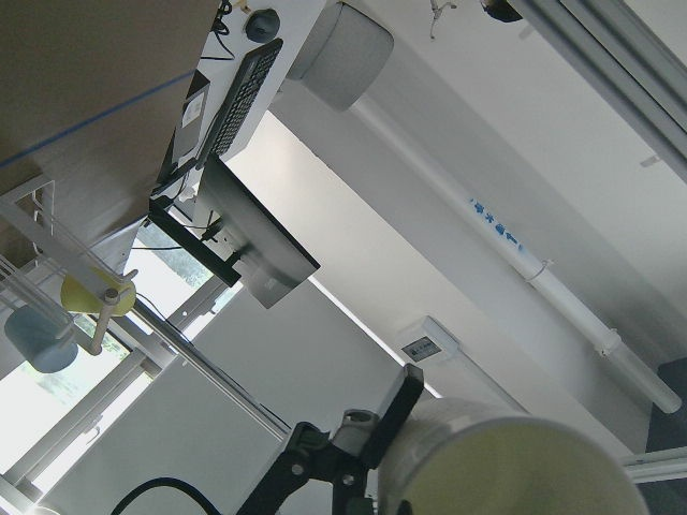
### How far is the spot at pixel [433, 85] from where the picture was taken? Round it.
2.6 m

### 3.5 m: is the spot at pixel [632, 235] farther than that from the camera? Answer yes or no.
no

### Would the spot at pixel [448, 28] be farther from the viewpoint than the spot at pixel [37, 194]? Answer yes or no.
yes

